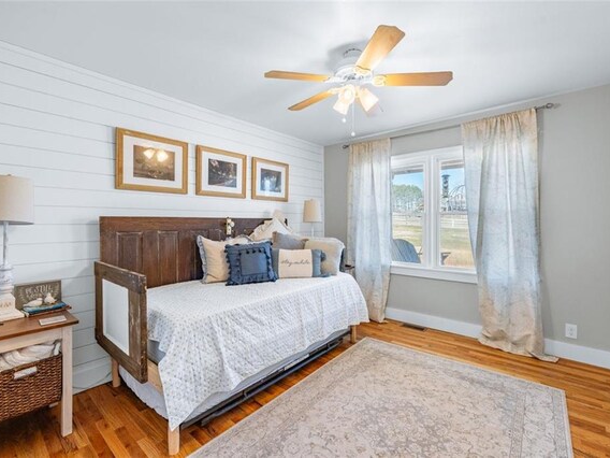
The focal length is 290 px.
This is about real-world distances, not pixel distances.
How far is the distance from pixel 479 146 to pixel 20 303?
4162mm

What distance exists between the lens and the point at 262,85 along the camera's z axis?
2.56 m

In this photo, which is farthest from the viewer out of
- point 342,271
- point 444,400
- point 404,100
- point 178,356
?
point 342,271

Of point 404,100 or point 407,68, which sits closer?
point 407,68

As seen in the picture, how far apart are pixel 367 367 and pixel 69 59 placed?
3.38 m

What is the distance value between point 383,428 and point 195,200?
2561 millimetres

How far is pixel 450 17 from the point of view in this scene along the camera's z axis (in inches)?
65.7

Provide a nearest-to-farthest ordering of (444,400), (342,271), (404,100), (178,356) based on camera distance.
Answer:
(178,356)
(444,400)
(404,100)
(342,271)

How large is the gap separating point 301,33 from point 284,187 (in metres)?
2.27

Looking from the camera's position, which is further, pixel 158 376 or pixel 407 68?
pixel 407 68

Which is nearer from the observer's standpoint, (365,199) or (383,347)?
(383,347)

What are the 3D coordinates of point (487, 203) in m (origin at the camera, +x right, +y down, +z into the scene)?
(1.91, -0.27, 3.04)

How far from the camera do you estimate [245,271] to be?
267 cm

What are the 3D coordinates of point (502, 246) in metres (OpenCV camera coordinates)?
(2.01, 0.18, 2.96)

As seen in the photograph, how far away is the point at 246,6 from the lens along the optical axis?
1.62 m

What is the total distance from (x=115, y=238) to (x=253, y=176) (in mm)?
1682

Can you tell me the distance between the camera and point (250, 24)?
178 centimetres

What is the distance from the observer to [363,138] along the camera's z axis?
4109 millimetres

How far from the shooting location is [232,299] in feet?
7.06

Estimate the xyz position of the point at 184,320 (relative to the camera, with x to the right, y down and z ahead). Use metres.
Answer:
(-0.70, 0.53, 1.73)

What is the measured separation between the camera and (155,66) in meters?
2.28

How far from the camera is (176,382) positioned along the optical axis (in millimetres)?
1611

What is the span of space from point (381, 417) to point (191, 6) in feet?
8.93
